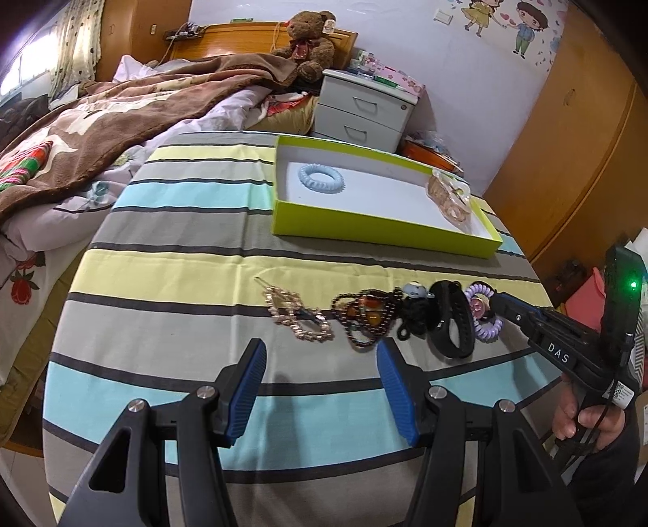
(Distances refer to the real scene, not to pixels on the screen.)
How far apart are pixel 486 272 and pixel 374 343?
196 mm

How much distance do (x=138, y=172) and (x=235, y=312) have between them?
23.6 cm

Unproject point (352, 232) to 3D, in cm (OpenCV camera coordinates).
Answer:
(2.7, -4.0, 21.2)

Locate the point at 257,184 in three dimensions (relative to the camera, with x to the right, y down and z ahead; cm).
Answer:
(-6.7, -10.1, 24.7)

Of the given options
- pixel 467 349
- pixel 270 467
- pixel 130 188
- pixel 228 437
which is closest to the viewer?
pixel 228 437

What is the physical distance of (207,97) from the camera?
570mm

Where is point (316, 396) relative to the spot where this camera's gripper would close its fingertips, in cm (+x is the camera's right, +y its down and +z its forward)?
(-0.2, 3.4, 0.5)

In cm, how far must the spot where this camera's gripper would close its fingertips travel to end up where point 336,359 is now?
3.0

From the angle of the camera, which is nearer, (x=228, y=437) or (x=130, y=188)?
(x=228, y=437)

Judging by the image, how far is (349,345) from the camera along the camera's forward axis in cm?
16.1

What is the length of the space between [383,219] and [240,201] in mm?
134

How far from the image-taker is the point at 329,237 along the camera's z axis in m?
0.21

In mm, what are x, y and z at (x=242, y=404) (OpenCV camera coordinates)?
(-28, 45, 79)

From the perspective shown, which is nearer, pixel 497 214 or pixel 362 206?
pixel 362 206

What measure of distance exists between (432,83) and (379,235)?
1381 millimetres

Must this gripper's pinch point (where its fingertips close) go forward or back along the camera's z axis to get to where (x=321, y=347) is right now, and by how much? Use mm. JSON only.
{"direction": "forward", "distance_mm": 25}

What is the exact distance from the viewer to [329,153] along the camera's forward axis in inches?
11.53

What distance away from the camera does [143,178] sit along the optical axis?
21.9 cm

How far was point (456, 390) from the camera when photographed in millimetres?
155

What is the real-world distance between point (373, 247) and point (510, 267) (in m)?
0.23

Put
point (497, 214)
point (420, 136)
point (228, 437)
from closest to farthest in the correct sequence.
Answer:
point (228, 437) → point (497, 214) → point (420, 136)

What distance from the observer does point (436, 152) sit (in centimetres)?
110.6

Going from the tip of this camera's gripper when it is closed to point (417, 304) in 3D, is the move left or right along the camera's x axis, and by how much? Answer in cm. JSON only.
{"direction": "right", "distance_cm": 7.1}

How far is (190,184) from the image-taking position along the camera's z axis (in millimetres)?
226

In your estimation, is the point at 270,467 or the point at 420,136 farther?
the point at 420,136

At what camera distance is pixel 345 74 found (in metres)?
0.76

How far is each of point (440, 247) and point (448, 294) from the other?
91mm
